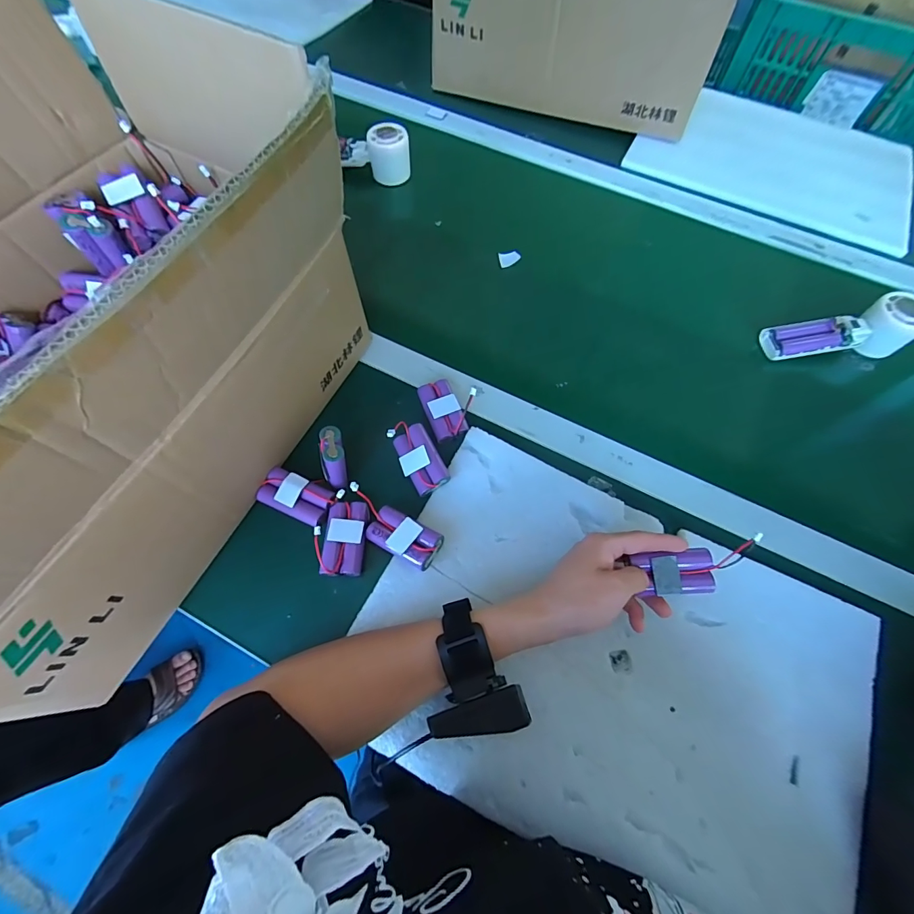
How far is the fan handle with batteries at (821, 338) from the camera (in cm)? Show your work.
Edge pixels: (759, 347), (869, 329)
Physical span ≈ 13.0 cm
Span in pixels = √((869 - 759)² + (347 - 329)²) = 111 px
Focal length ≈ 430 px
Depth = focal length × physical span / span in pixels = 430 × 13.0 / 111 = 50.4 cm
